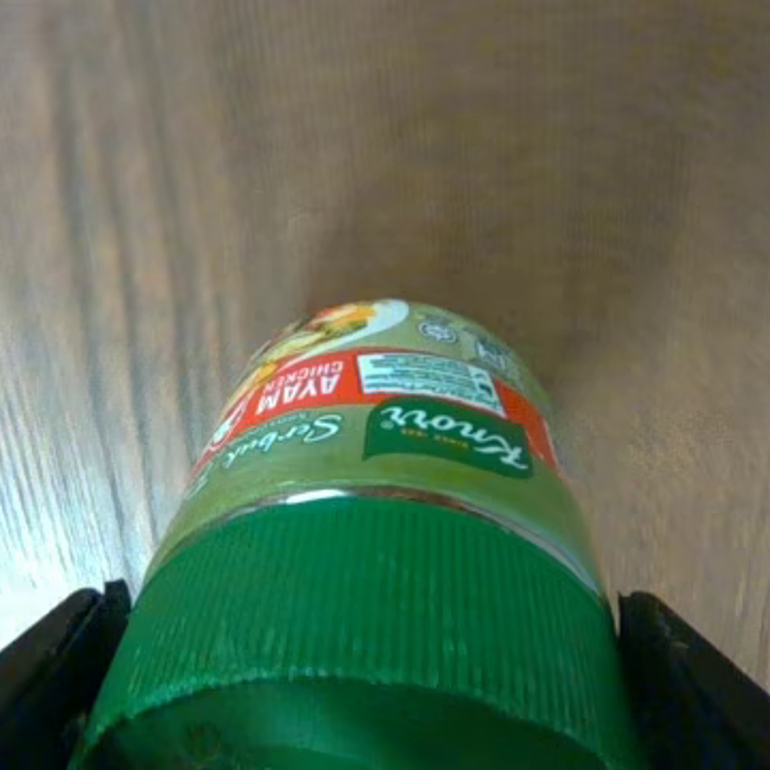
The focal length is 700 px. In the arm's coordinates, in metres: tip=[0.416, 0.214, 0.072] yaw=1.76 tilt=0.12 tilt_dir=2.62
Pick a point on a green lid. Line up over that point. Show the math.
Green lid: pixel (364, 634)
Going straight down, the gripper lands at: (327, 417)
Offset right in the picture ≈ 0.000 m
Offset up in the picture ≈ 0.021 m (measured parallel to the ground, though from here the point appears below the landing spot)
Picture right, in the arm's axes = (cos(yaw), sin(yaw)) = (cos(1.76), sin(1.76)) = (-0.188, 0.982)
Picture up, in the arm's axes = (-sin(yaw), cos(yaw)) = (-0.982, -0.188)
Move = offset right * picture right + offset up * picture up = 0.000 * (-0.188, 0.982) + 0.021 * (-0.982, -0.188) = (-0.021, -0.004) m
Goal = tip + move = (0.416, 0.214) + (-0.021, -0.004) = (0.395, 0.210) m
Distance to move = sqrt((-0.021)^2 + (-0.004)^2) = 0.021 m
Already lined up (within 0.02 m)? 0.021 >= 0.02, so no
